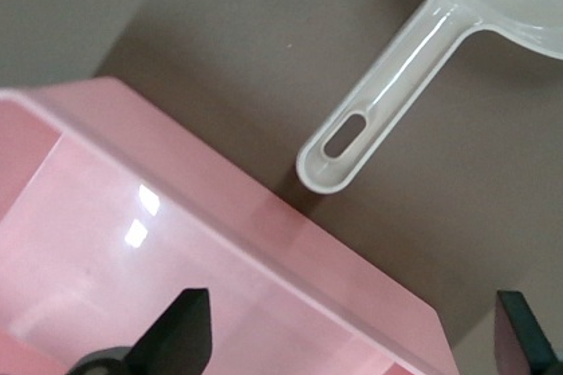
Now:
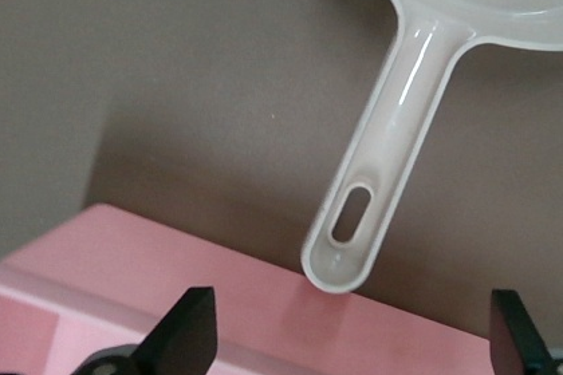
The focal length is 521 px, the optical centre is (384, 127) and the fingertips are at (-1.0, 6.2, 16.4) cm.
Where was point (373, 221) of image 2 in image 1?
[360, 148]
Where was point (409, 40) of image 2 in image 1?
[431, 13]
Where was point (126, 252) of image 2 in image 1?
[131, 119]
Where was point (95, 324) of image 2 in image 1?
[93, 153]
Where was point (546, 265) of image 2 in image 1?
[477, 241]
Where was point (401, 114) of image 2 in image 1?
[408, 68]
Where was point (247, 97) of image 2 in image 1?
[272, 23]
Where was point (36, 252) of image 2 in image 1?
[60, 93]
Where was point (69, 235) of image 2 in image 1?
[84, 91]
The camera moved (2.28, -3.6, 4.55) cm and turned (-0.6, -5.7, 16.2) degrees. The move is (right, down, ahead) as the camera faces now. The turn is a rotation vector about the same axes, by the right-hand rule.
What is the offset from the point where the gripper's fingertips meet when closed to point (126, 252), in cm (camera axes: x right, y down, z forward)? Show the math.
Same point in image 1: (131, 119)
Lens distortion: small
Without the rotation = (131, 119) rotated by (0.6, 5.7, -16.2) degrees = (198, 175)
Disparity in y = 175 − 252 = -77 px
Pixels from centre = 175 − 127 = 48 px
Depth = (focal length × move down − pixels from centre × move ahead) / disparity = (521 × (-3.6) − 48 × 4.55) / (-77) = (-1875.6 − 218.4) / (-77) = -2094 / (-77) = 27.2 cm
Right of the camera ≈ -13.6 cm
Down from the camera ≈ 6.6 cm
Offset = (right, down, depth) − fingertips = (-13.6, 6.6, 27.2) − (-1.0, 6.2, 16.4) = (-12.6, 0.4, 10.8) cm
Would the fingertips close on that exact spot? no
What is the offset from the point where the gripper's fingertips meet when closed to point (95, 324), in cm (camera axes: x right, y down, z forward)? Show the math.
Same point in image 1: (93, 153)
Lens distortion: small
Without the rotation = (93, 153) rotated by (0.6, 5.7, -16.2) degrees = (174, 216)
Disparity in y = 216 − 324 = -108 px
Pixels from centre = 216 − 127 = 89 px
Depth = (focal length × move down − pixels from centre × move ahead) / disparity = (521 × (-3.6) − 89 × 4.55) / (-108) = (-1875.6 − 404.95) / (-108) = -2280.55 / (-108) = 21.1 cm
Right of the camera ≈ -11.8 cm
Down from the camera ≈ 8.1 cm
Offset = (right, down, depth) − fingertips = (-11.8, 8.1, 21.1) − (-1.0, 6.2, 16.4) = (-10.8, 1.9, 4.7) cm
Would the fingertips close on that exact spot? no
